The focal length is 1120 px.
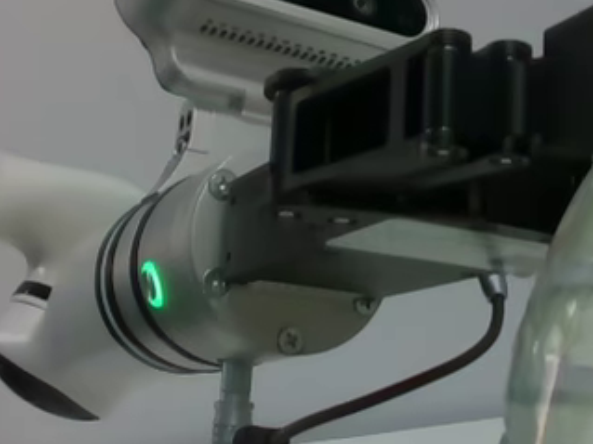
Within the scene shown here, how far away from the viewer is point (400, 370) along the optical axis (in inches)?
30.66

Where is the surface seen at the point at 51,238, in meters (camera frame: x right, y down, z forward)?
(-0.083, 0.006, 0.395)

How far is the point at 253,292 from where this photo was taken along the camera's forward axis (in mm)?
290

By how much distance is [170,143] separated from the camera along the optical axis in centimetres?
73.7

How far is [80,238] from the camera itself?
1.292 feet

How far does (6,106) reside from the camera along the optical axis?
725 mm

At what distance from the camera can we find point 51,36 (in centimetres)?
72.1

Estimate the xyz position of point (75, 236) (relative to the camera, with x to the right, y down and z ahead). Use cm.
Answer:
(-7.5, 0.5, 39.5)

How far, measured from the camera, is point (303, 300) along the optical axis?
29.9cm

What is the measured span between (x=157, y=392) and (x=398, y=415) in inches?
6.59

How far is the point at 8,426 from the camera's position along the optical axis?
0.74 meters

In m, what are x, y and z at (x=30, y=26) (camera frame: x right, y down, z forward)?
(-0.161, -0.119, 0.719)

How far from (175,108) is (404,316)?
20.8cm

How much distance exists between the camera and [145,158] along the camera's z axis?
73.6 cm
